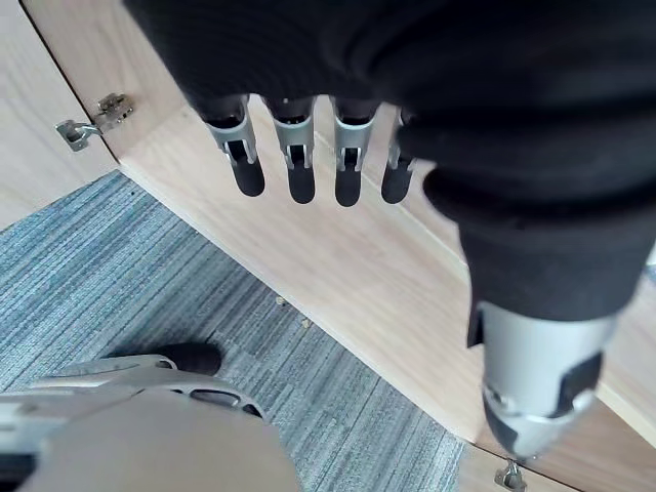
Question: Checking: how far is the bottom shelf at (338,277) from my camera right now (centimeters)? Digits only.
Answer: 57.2

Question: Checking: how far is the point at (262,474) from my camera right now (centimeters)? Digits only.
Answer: 13.4

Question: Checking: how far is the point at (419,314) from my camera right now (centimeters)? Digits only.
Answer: 60.5

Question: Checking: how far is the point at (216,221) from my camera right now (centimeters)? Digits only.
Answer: 53.3

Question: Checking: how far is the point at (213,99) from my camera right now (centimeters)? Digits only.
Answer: 9.0

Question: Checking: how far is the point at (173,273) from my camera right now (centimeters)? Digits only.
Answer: 55.2

